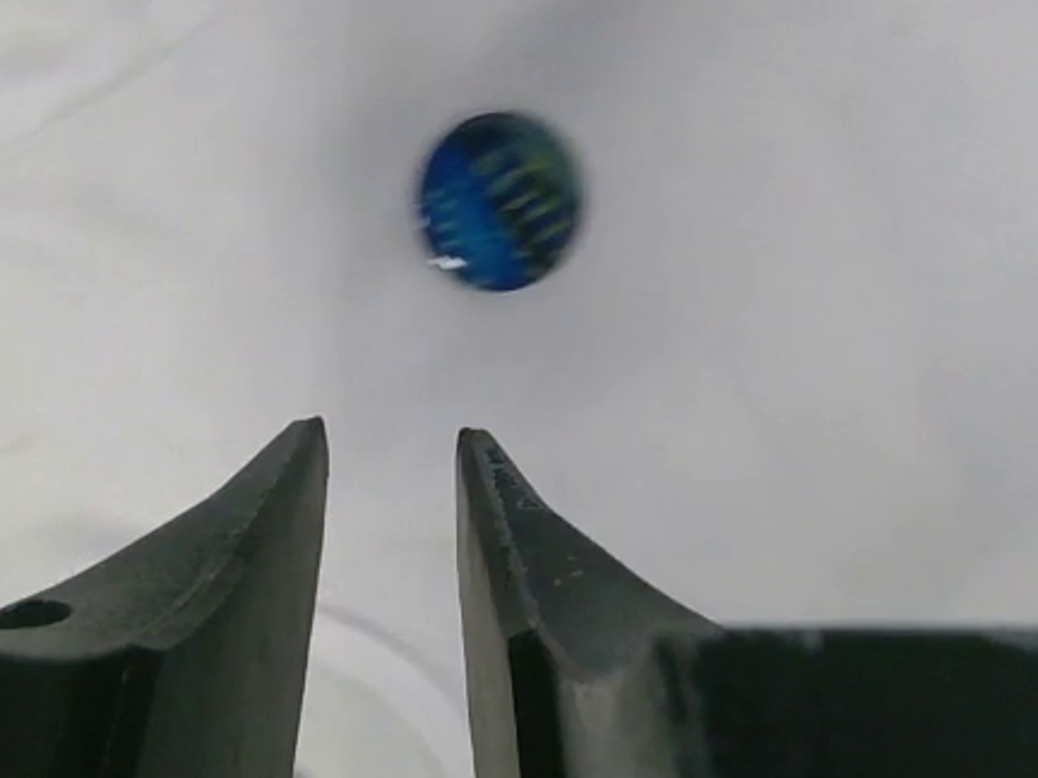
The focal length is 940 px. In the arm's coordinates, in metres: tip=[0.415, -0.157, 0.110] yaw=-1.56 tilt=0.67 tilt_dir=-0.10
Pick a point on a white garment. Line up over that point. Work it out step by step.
White garment: at (118, 34)
Spot straight below the gripper: (375, 327)
Error right in the image: about -0.060 m
Error up in the image: about 0.070 m
Image right, in the arm's axes = (cos(yaw), sin(yaw)) = (cos(-1.56), sin(-1.56)) = (0.011, -1.000)
Image up, in the arm's axes = (-sin(yaw), cos(yaw)) = (1.000, 0.011)
Move = error right * image right + error up * image up = -0.060 * (0.011, -1.000) + 0.070 * (1.000, 0.011) = (0.069, 0.061) m
New position = tip + move = (0.415, -0.157) + (0.069, 0.061) = (0.484, -0.096) m
Distance to move = sqrt(0.069^2 + 0.061^2) = 0.092 m
Lined up to begin with (within 0.02 m)? 0.092 >= 0.02, so no
